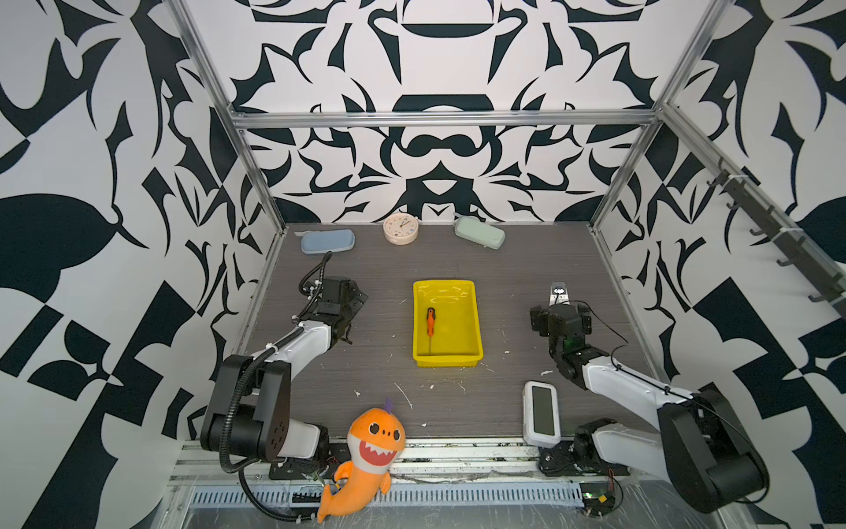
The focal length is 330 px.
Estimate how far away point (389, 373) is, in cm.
89.4
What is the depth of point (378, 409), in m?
0.762
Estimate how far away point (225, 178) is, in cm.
96.1
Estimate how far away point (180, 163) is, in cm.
77.9
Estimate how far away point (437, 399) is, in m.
0.845
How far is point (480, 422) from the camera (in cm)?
80.9
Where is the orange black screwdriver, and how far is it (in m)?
(432, 311), 0.975 m
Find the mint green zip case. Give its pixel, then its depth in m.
(484, 233), 1.183 m
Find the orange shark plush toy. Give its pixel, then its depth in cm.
(376, 436), 71.0 cm
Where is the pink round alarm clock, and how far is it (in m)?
(400, 229), 1.189 m
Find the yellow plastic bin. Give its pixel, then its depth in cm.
(455, 342), 93.6 cm
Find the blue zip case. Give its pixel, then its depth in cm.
(327, 240), 115.1 cm
